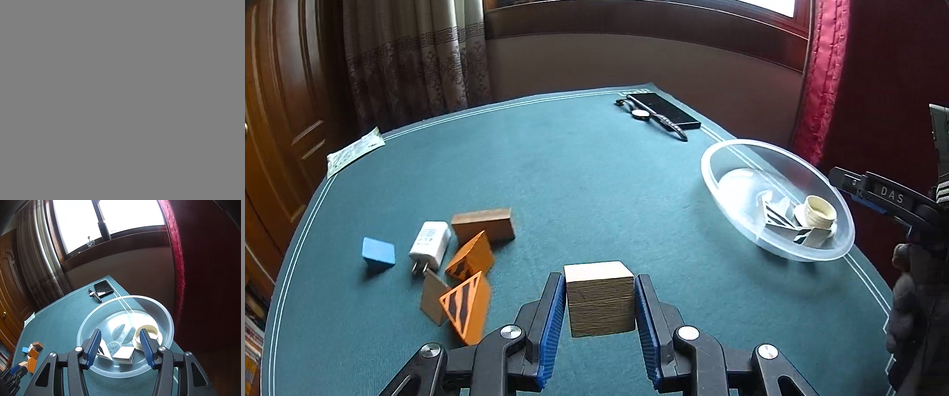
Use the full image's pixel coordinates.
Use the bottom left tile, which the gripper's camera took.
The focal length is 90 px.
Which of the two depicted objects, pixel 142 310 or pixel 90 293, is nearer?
pixel 142 310

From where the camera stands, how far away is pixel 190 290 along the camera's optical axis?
33.8cm

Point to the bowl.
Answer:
(169,318)

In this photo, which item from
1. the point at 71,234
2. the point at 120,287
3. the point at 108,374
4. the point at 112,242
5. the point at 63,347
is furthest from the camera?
the point at 71,234

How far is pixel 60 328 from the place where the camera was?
292mm

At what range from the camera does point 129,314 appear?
0.884 feet

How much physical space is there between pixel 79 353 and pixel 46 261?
1.028m

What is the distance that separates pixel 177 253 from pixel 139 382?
496 mm

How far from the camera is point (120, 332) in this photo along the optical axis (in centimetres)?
22.3

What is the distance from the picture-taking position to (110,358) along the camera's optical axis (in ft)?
0.502

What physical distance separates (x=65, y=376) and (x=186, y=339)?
0.690 meters

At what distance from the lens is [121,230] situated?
61.7 cm

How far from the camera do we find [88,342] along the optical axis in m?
0.085

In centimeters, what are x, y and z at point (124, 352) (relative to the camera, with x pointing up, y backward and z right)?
(-10.1, -15.5, 0.7)

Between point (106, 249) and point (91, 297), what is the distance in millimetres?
415

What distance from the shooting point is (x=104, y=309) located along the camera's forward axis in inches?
11.28

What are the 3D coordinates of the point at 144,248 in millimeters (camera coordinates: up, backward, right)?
(333, -556, 161)

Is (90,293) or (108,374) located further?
(90,293)
